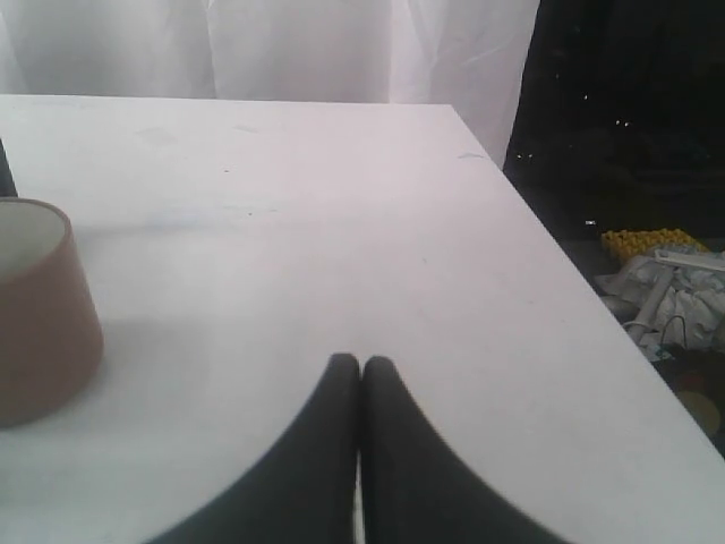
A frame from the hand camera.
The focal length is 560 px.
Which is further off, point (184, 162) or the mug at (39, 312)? point (184, 162)
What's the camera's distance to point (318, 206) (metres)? 0.503
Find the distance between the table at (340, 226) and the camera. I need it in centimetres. 47.7
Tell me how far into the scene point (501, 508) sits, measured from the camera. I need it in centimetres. 6.3
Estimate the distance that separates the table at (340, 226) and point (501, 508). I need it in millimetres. 418
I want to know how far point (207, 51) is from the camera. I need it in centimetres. 77.1
